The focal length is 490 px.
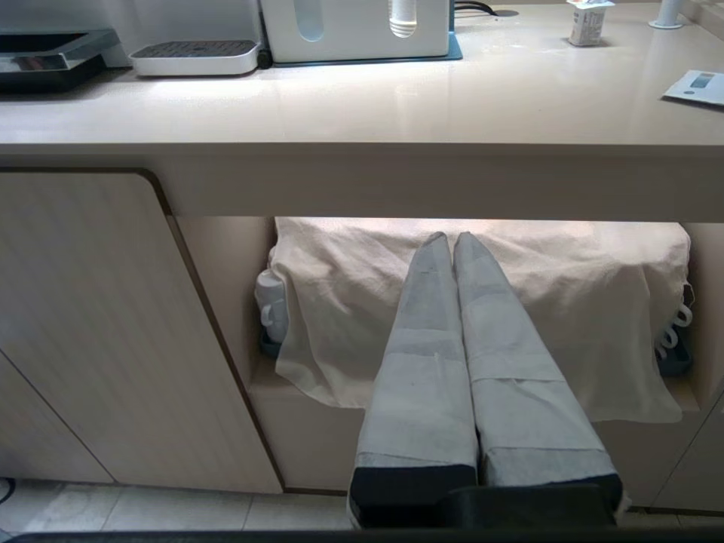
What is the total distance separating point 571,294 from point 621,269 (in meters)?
0.09

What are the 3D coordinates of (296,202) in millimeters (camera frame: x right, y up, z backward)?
(-82, 87, -631)

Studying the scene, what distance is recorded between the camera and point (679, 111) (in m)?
0.56

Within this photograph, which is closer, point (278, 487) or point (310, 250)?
point (310, 250)

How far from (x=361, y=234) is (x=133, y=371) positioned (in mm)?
478

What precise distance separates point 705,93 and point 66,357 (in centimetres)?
108.6

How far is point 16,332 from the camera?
888mm

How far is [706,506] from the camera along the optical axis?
1002mm

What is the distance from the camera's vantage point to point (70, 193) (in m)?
0.67

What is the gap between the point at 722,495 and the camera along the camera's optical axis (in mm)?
966

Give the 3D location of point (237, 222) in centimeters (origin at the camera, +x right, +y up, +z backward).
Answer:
(-20.8, 8.2, -84.8)

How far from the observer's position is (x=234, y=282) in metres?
0.86

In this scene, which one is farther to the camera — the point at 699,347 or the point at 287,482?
the point at 287,482

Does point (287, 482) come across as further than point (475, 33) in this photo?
Yes

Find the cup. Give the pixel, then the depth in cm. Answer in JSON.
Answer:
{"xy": [589, 22], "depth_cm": 76.3}

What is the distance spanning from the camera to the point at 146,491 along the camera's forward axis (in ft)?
4.08

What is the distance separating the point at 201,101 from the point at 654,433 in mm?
945

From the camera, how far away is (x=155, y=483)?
1219 millimetres
